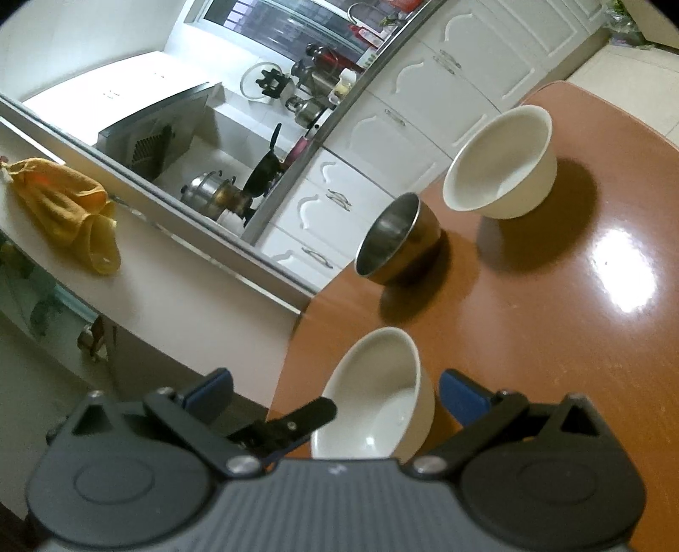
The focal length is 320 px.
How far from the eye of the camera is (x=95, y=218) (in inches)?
14.23

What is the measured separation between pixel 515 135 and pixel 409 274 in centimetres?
15.1

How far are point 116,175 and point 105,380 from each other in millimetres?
686

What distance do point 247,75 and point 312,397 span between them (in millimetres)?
1949

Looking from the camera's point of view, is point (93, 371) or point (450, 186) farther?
point (93, 371)

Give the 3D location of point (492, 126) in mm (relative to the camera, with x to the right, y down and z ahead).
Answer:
(124, -139, 207)

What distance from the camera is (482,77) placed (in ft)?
3.47

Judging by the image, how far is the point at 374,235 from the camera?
327 mm

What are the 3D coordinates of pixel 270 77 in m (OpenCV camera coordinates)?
(-0.409, -1.333, 1.542)

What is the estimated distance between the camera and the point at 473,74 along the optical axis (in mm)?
1062

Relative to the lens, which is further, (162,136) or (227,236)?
(162,136)

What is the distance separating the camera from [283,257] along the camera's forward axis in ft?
3.08

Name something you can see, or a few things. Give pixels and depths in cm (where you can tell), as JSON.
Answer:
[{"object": "steel bowl", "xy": [394, 238]}, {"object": "smaller white bowl", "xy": [504, 161], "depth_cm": 21.6}, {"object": "large white bowl", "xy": [382, 390], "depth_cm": 22.7}]

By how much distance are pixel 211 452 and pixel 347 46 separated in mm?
2108

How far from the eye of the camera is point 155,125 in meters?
1.06

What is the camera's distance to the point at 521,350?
0.15 m

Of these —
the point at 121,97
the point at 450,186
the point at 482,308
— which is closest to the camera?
the point at 482,308

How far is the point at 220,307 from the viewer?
0.48m
